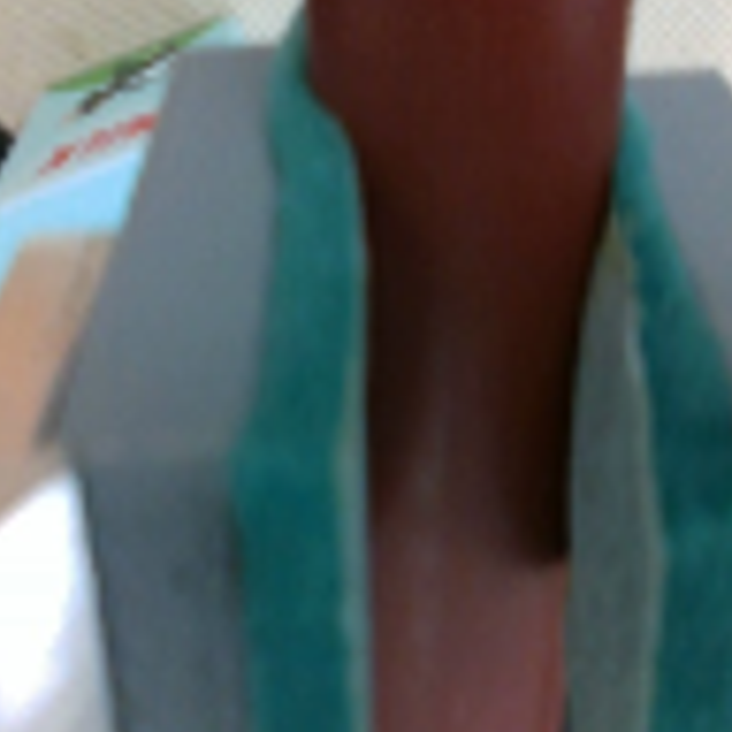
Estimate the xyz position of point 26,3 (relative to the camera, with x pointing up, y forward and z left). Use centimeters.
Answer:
(6.9, 23.9, 8.6)

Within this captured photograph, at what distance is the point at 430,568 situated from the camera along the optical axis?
81 mm

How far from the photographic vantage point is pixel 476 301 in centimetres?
7.3

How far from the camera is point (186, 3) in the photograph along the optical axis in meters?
0.237

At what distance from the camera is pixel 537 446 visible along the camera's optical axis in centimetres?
7.9

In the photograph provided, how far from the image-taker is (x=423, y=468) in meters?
0.078

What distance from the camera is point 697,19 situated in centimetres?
23.8

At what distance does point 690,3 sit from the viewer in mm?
237

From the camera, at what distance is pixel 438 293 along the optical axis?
7.4cm
